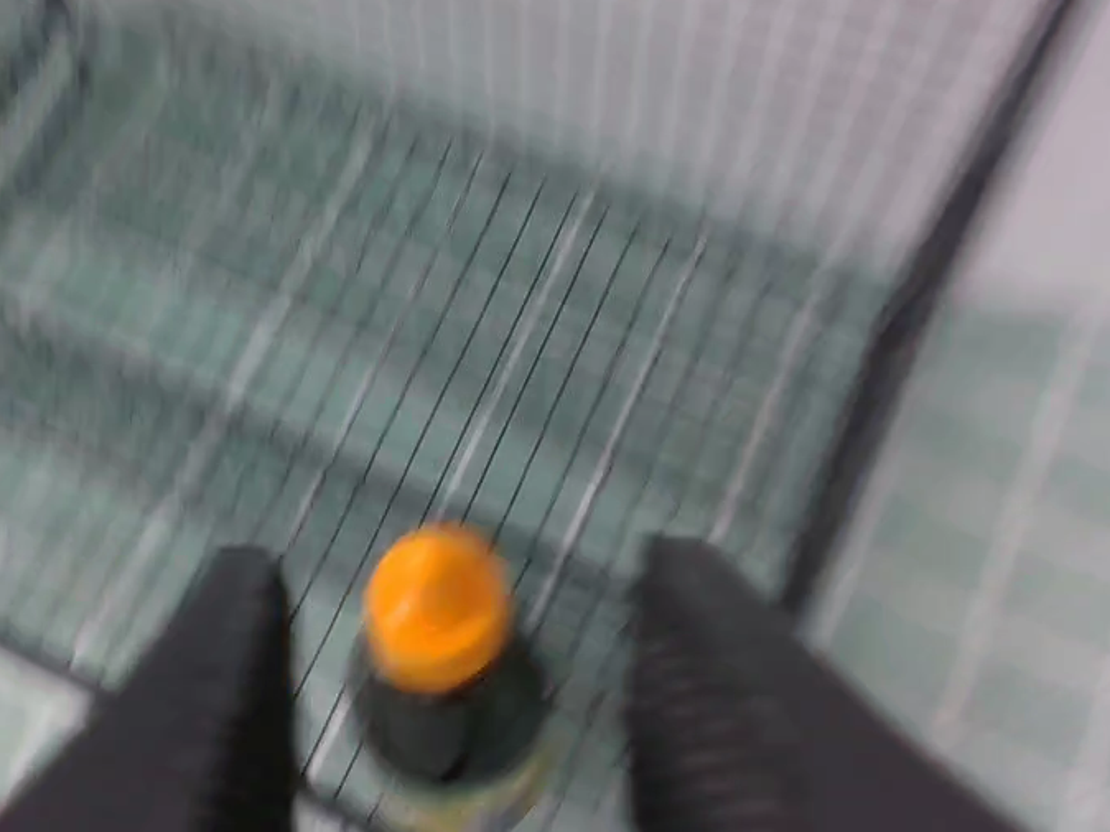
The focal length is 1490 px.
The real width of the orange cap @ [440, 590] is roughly 35 mm.
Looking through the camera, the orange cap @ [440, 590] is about 349 mm away.
